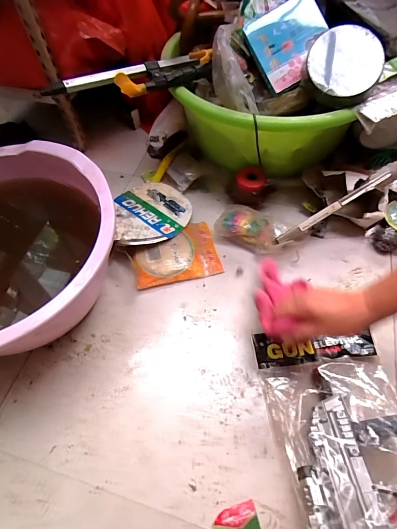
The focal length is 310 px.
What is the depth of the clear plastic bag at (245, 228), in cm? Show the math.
Endpoints: (217, 219), (274, 243)
Physical size: about 12.9 cm
Apparent size = sqrt((274 - 217)^2 + (243 - 219)^2) = 62 px
Distance from the camera = focal length * physical size / apparent size = 310 * 12.9 / 62 = 64.5 cm
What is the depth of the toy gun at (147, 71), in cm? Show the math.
Endpoints: (41, 95), (212, 56)
Physical size: about 32.5 cm
Apparent size = sqrt((212 - 41)^2 + (95 - 56)^2) = 175 px
Distance from the camera = focal length * physical size / apparent size = 310 * 32.5 / 175 = 57.6 cm
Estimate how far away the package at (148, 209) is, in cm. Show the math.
Endpoints: (115, 213), (192, 213)
Physical size: about 16.4 cm
Apparent size = 192 - 115 = 77 px
Distance from the camera = focal length * physical size / apparent size = 310 * 16.4 / 77 = 66.0 cm
